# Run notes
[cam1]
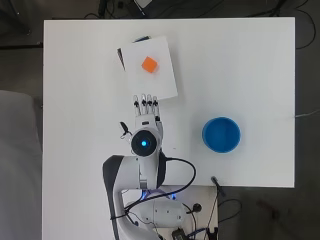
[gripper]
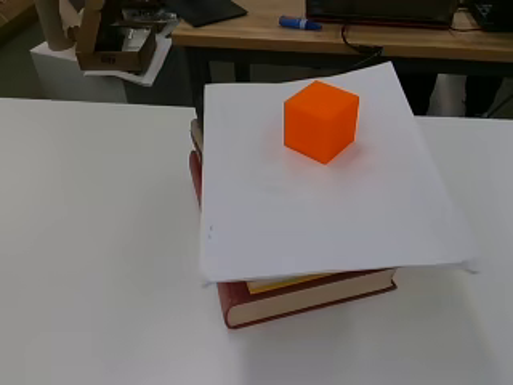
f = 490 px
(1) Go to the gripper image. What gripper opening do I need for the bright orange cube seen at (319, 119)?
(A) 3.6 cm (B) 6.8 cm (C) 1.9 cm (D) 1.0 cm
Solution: (B) 6.8 cm
